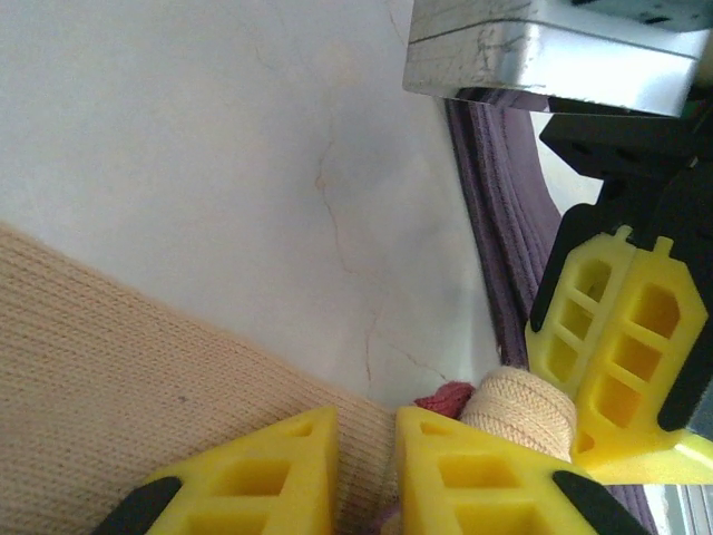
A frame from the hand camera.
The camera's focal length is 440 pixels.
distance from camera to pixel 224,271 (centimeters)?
10.5
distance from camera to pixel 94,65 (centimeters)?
9.9
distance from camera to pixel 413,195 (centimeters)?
17.0
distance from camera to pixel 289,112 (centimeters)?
13.8
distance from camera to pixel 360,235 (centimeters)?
14.2
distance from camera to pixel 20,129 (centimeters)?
8.5
